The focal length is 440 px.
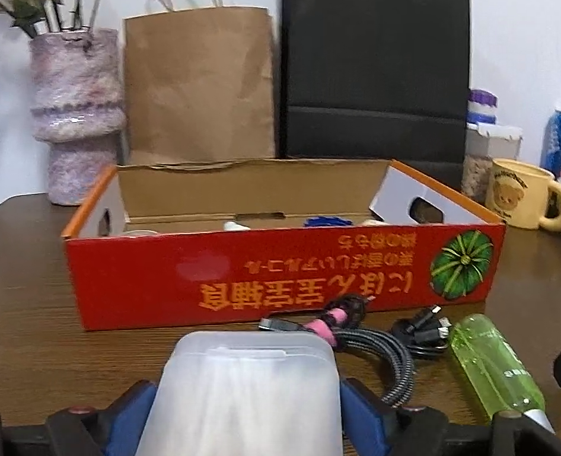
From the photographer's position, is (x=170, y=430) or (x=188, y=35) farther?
(x=188, y=35)

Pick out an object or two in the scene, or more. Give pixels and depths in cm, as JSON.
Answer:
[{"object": "vase", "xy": [76, 121], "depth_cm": 51.1}, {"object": "red cardboard box", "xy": [286, 278], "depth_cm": 29.6}, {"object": "green bottle", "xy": [494, 373], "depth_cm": 21.8}, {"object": "frosted plastic box", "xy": [245, 417], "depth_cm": 12.2}]

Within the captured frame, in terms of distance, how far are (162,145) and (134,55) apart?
0.139 m

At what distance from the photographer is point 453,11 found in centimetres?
52.0

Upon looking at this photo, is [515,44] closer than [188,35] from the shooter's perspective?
No

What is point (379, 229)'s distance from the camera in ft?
0.970

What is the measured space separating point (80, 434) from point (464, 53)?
24.23 inches

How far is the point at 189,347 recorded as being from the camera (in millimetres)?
148

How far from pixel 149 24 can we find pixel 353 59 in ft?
0.922

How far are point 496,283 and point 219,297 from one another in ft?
0.854

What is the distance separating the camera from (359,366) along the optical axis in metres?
0.262

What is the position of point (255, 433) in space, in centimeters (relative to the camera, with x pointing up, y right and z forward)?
(-5.8, -0.7, 11.7)

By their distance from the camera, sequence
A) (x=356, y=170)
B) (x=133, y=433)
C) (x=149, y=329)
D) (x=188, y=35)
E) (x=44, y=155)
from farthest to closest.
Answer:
1. (x=44, y=155)
2. (x=188, y=35)
3. (x=356, y=170)
4. (x=149, y=329)
5. (x=133, y=433)

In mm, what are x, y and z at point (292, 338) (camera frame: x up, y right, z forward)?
(-40, 4, 156)

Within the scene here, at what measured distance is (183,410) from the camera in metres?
0.123

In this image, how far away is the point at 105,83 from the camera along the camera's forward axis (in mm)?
525

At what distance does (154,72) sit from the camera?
0.572 m

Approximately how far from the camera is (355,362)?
265 millimetres
